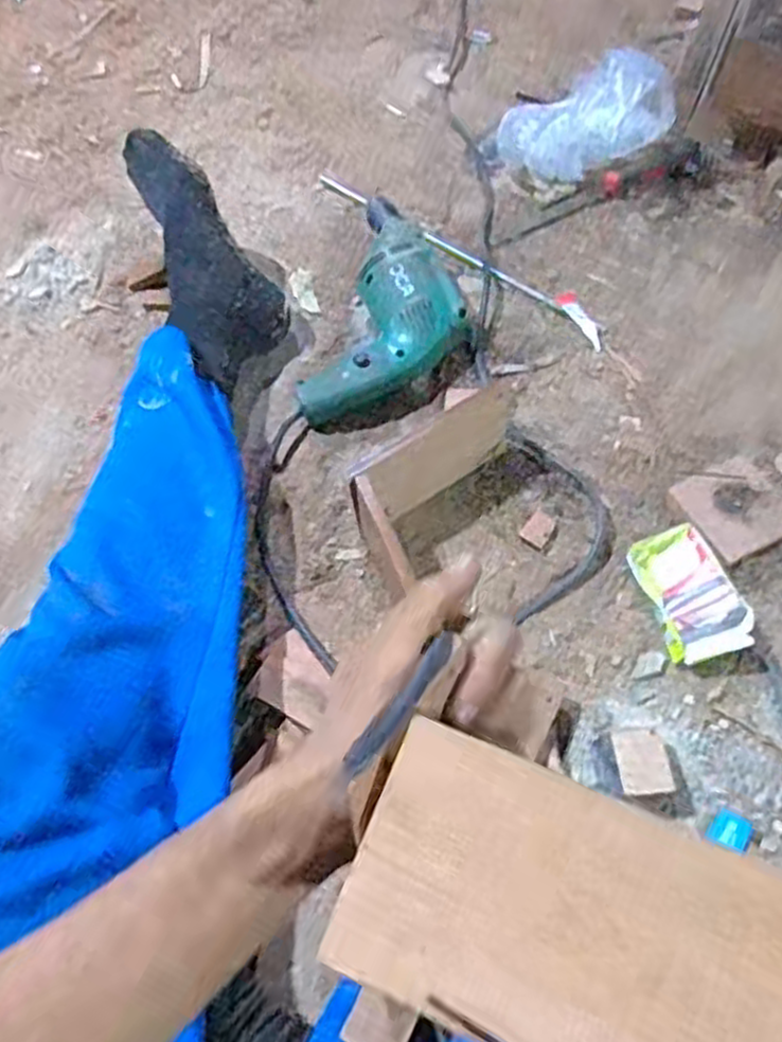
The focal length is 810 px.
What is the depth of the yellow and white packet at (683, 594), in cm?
60.0
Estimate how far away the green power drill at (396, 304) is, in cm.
75.5
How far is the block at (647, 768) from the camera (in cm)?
53.9
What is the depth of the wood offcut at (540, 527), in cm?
65.0
